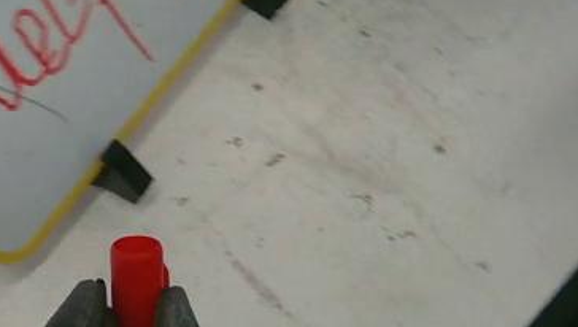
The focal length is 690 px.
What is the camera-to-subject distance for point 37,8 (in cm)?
28.6

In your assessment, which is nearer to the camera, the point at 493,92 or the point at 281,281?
the point at 281,281

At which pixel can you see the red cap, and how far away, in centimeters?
(134, 276), 13.3 centimeters

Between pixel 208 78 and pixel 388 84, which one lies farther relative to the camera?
pixel 388 84

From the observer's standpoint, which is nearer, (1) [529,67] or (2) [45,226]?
(2) [45,226]

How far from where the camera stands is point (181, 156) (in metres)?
0.370

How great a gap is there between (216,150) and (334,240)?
0.261 ft

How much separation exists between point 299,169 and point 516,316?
0.453ft

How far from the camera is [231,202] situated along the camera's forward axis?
367mm

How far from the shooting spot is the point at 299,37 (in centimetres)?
41.8

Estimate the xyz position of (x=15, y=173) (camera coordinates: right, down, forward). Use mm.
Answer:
(-122, 4, 292)

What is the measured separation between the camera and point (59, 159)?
1.019 ft

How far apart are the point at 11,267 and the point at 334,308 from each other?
166 millimetres

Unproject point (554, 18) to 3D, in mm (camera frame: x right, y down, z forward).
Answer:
(160, -88, 469)

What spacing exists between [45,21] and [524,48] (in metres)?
0.294

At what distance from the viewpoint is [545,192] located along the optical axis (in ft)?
1.372

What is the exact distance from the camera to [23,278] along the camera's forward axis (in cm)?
32.3

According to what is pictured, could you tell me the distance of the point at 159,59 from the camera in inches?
13.78
